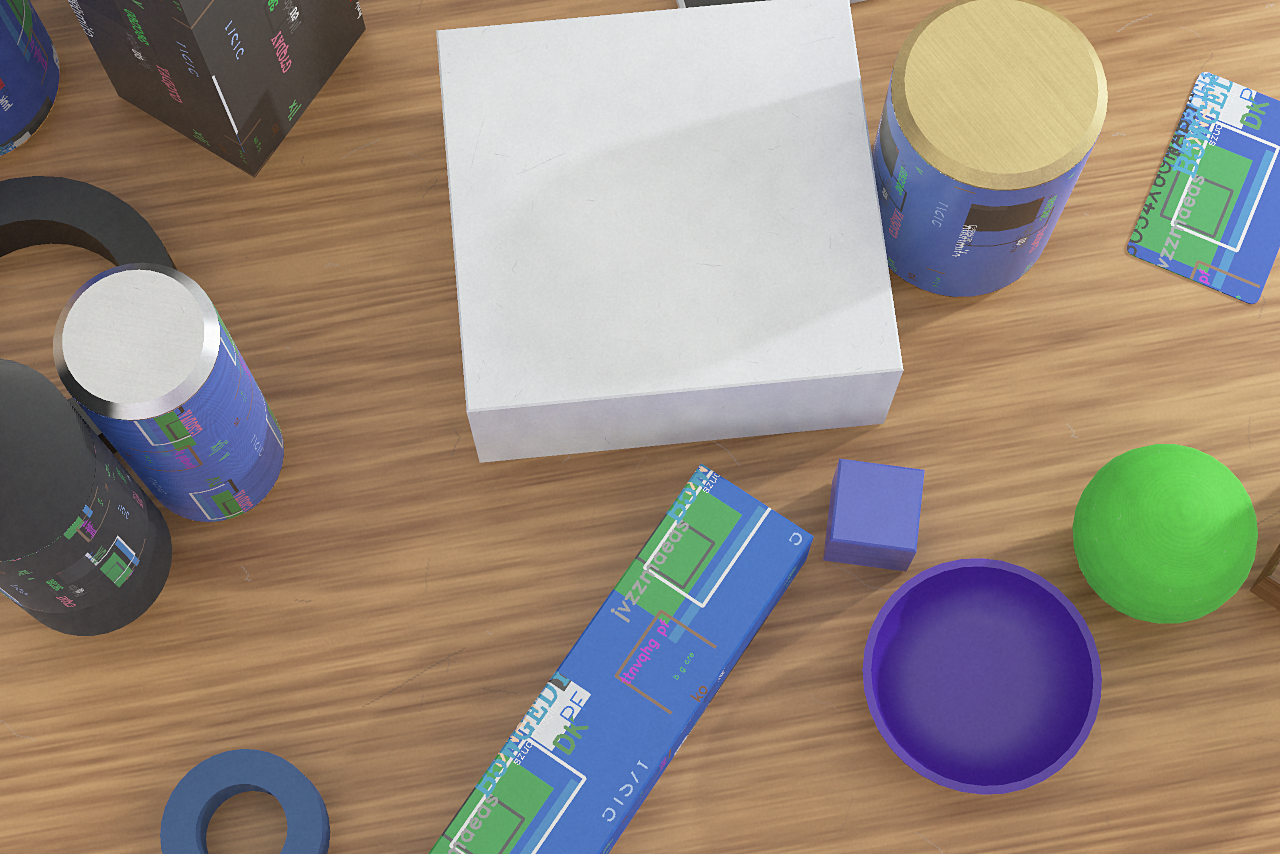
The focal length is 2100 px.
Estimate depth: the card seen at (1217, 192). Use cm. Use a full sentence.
Seen from the camera, the card seen at (1217, 192) lies at a depth of 82.3 cm.
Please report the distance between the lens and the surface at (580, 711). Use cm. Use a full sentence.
The range from the camera to the surface at (580, 711) is 72.6 cm.
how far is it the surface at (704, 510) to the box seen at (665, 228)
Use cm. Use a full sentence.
The 3D distance between the surface at (704, 510) and the box seen at (665, 228) comes to 10.2 cm.
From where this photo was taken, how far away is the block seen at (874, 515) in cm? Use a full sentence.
In camera coordinates, the block seen at (874, 515) has a depth of 75.3 cm.
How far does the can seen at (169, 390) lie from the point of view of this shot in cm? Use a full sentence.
From the look of it, the can seen at (169, 390) is 65.8 cm from the camera.
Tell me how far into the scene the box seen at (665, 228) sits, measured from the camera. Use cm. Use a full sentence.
The box seen at (665, 228) is at a depth of 75.0 cm.
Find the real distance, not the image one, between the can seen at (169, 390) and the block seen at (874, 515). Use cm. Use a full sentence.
From the can seen at (169, 390) to the block seen at (874, 515) it is 25.3 cm.
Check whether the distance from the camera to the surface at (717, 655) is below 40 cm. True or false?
False.
